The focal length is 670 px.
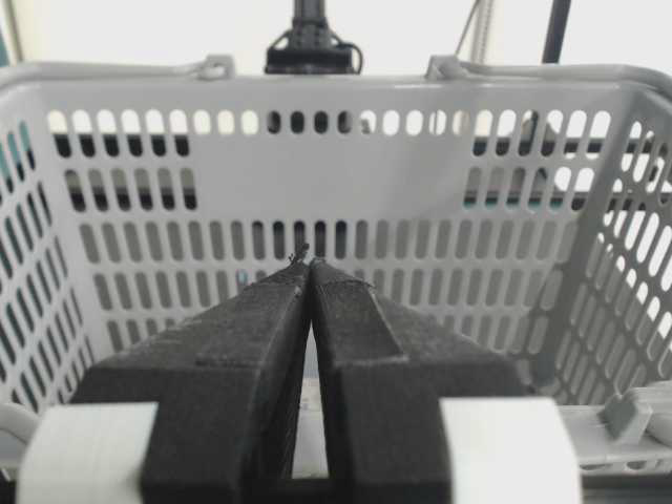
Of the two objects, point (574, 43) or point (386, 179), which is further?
point (574, 43)

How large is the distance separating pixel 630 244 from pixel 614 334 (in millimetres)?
63

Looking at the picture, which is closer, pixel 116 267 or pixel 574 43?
pixel 116 267

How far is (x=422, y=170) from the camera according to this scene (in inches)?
19.11

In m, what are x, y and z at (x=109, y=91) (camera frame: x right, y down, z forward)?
(-0.136, -0.099, 0.423)

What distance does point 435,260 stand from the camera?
1.727 feet

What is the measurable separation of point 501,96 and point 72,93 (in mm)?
275

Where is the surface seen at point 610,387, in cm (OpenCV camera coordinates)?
(19.8, 9.7, 45.9)

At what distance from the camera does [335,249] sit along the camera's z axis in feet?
1.75

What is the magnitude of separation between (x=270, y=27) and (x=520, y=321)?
65.4 cm

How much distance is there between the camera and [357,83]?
0.43 meters

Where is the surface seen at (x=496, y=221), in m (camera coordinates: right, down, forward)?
(0.131, -0.020, 0.510)

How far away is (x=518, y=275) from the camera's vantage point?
54.1 cm

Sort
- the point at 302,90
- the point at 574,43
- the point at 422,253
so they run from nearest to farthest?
the point at 302,90, the point at 422,253, the point at 574,43

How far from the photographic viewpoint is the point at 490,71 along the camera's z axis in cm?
43.5

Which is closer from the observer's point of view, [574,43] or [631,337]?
[631,337]

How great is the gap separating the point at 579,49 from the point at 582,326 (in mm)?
713

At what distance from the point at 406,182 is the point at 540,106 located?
0.348ft

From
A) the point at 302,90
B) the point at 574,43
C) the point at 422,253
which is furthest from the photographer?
the point at 574,43

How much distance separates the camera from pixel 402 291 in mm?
543

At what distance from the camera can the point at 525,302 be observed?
550 mm

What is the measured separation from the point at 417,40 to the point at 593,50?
0.972 ft

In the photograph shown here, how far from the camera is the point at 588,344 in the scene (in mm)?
496
